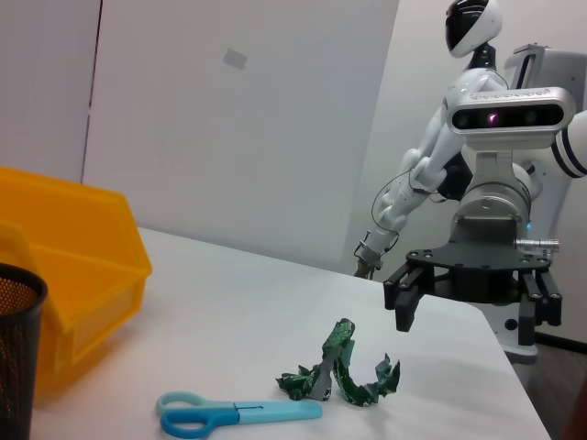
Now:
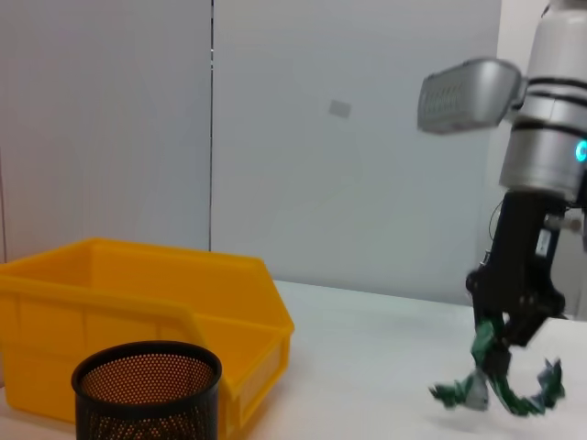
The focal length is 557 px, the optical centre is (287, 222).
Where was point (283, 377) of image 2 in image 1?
[136, 321]
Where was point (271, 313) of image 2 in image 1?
[128, 253]
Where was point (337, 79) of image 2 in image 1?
[236, 27]
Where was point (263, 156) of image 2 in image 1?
[150, 96]
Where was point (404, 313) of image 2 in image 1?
[273, 272]
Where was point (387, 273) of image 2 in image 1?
[263, 234]
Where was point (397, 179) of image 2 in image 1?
[285, 140]
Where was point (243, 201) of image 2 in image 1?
[123, 141]
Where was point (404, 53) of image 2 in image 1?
[306, 12]
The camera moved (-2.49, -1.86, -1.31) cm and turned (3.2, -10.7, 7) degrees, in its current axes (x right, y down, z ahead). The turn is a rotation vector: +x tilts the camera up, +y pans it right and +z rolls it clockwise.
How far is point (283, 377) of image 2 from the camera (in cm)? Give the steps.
In image 1: (136, 321)
Lens distortion: small
Corrected for the turn = (136, 321) rotated by (-3.2, 10.7, -7) degrees = (257, 361)
Shift in x = 257 - 283 = -26 px
Pixels from centre = 257 - 287 = -30 px
Depth = (focal length * move right - pixels from centre * move ahead) / shift = (557 * (-2.49) - (-30) * (-1.31)) / (-26) = (-1386.93 - 39.3) / (-26) = -1426.23 / (-26) = 54.9 cm
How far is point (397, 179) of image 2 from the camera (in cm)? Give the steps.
In image 1: (285, 140)
Lens distortion: small
Corrected for the turn = (285, 140) rotated by (-3.2, 10.7, -7) degrees = (381, 165)
Shift in x = 381 - 397 = -16 px
Pixels from centre = 381 - 287 = 94 px
Depth = (focal length * move right - pixels from centre * move ahead) / shift = (557 * (-2.49) - 94 * (-1.31)) / (-16) = (-1386.93 - (-123.14)) / (-16) = -1263.79 / (-16) = 79.0 cm
